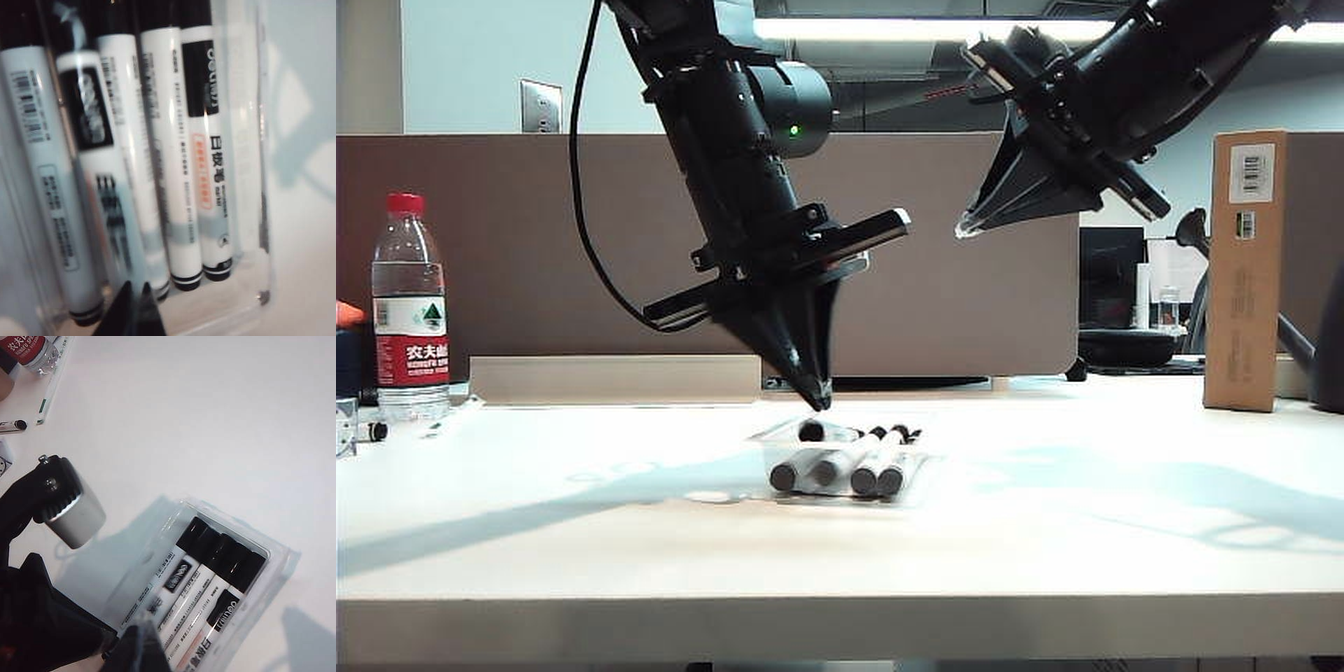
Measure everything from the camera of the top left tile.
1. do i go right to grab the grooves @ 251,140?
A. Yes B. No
A.
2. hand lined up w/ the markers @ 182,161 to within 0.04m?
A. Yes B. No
A.
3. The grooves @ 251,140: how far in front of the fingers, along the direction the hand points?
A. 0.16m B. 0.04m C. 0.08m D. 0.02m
C.
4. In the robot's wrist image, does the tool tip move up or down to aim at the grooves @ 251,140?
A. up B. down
A.
